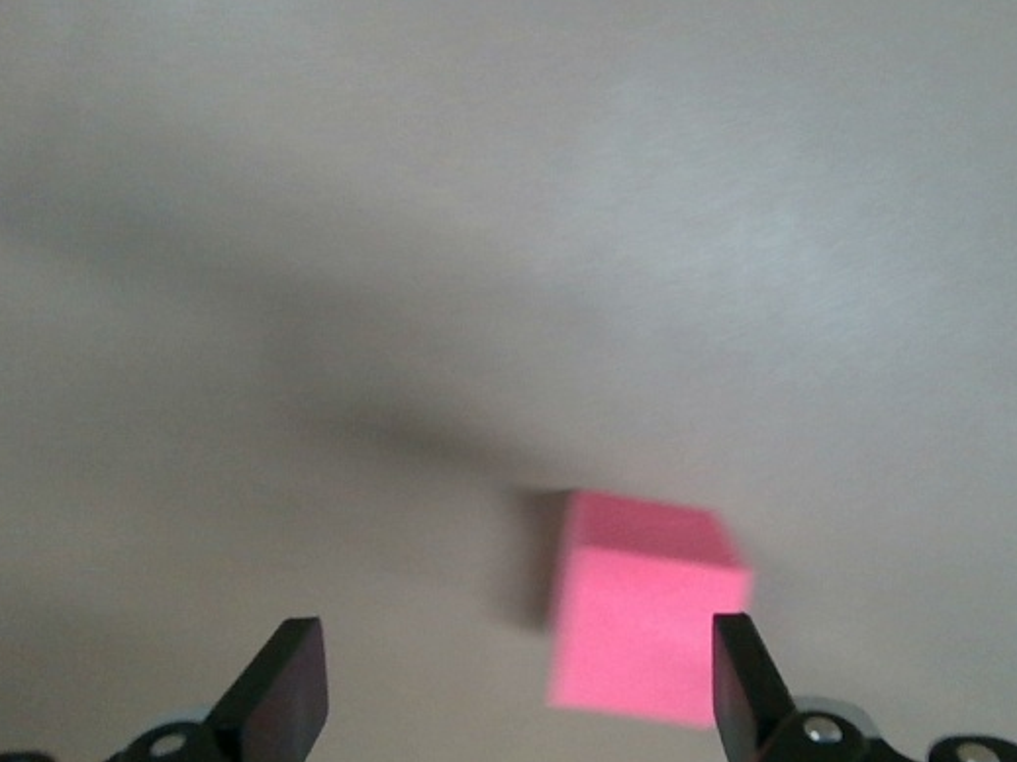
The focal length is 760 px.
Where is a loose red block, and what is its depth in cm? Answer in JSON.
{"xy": [643, 610], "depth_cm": 25.2}
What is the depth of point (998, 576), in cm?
31.6
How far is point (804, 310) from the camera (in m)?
0.298
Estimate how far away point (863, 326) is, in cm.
30.0
